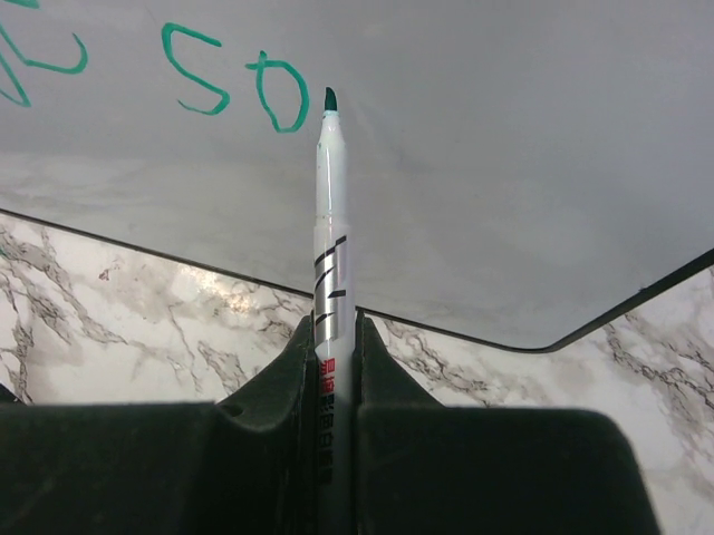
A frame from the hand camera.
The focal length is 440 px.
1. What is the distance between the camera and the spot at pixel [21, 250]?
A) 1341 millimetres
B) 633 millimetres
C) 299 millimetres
C
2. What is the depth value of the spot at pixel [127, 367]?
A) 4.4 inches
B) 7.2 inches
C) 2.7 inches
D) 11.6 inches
D
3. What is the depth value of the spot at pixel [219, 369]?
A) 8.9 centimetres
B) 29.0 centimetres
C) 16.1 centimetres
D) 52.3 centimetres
B
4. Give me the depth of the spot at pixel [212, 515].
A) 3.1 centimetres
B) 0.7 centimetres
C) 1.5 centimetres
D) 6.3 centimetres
A
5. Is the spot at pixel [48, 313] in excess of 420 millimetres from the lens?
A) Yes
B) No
B
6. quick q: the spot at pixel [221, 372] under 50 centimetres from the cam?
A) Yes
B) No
A
